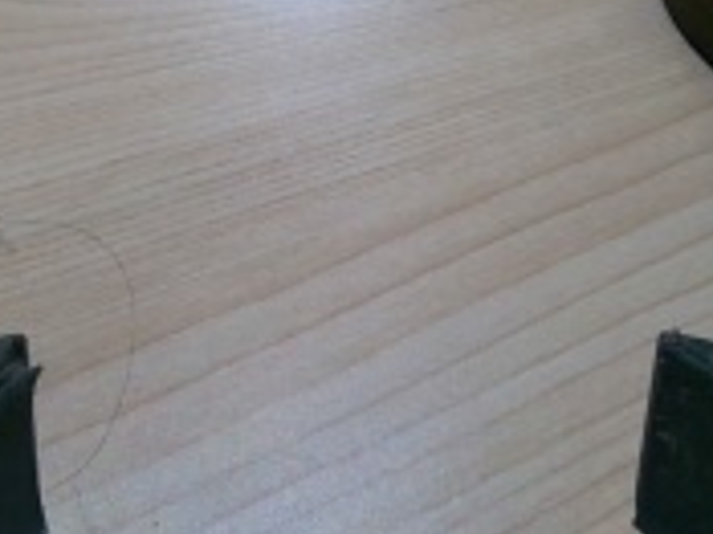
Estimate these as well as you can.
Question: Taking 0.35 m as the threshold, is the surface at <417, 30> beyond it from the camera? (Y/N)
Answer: N.

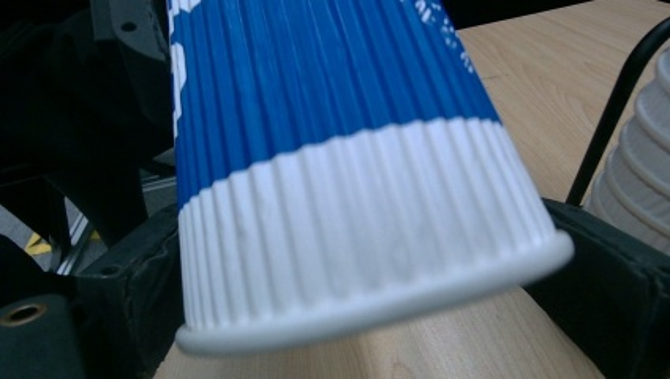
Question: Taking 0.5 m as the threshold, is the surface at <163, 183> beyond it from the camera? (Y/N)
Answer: Y.

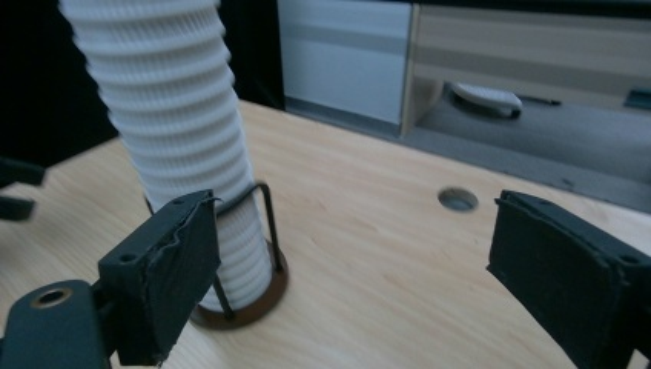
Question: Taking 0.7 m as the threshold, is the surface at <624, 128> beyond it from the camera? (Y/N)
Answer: Y.

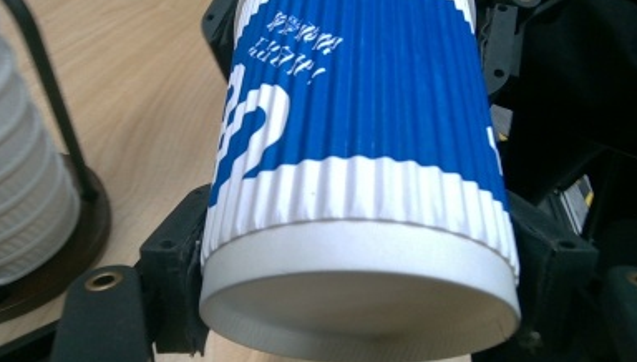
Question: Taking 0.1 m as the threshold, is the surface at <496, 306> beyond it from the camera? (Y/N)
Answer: N.

